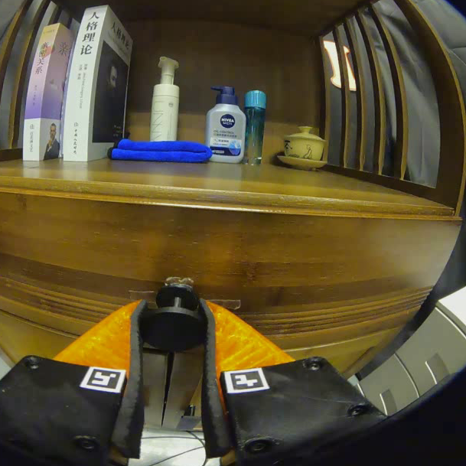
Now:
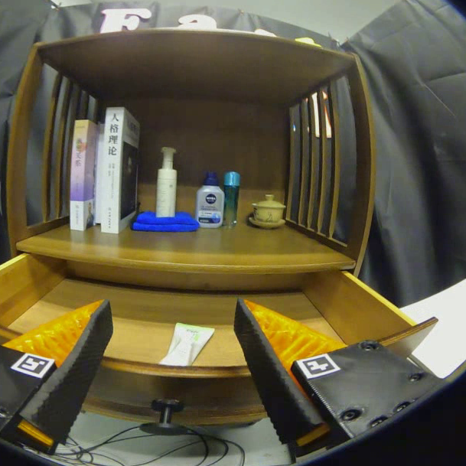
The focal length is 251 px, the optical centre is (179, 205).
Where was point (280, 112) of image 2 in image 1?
[308, 42]
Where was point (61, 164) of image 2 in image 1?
[20, 82]
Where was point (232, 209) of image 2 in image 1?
[255, 141]
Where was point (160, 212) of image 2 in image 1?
[155, 138]
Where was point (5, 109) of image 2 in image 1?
out of view
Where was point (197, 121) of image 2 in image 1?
[207, 42]
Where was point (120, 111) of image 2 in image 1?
[102, 9]
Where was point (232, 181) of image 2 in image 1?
[256, 102]
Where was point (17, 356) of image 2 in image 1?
on the gripper
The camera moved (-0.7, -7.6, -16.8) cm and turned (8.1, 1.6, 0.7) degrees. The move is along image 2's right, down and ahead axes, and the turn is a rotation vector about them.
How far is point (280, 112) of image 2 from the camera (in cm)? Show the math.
In image 1: (308, 42)
Lens distortion: too large to triangulate
Depth: about 63.6 cm
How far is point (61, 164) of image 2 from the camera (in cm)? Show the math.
In image 1: (20, 82)
Lens distortion: too large to triangulate
Depth: about 46.5 cm
